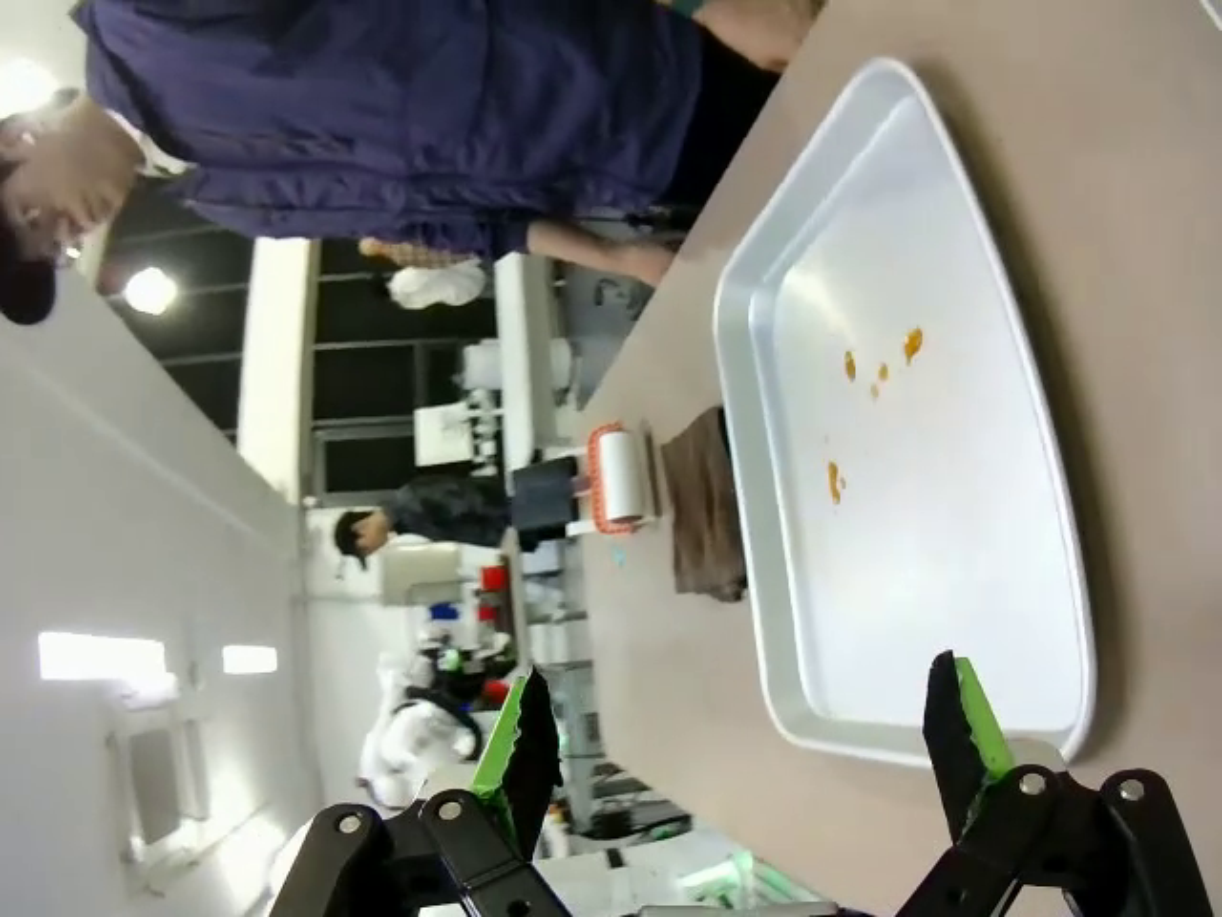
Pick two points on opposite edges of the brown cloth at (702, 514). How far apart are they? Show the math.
Real size ≈ 16.2 cm
Edge pixels: (690, 424), (713, 596)
Apparent size = √((713 − 690)² + (596 − 424)²) = 174 px
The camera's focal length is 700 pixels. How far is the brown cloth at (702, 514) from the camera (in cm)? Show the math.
Distance from the camera = focal length × real size / apparent size = 700 × 16.2 / 174 = 65.2 cm
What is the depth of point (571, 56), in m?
0.574
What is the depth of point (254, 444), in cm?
506.5
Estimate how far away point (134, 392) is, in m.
2.769
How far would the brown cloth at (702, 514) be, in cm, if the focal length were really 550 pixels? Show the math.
Distance from the camera = focal length × real size / apparent size = 550 × 16.2 / 174 = 51.2 cm
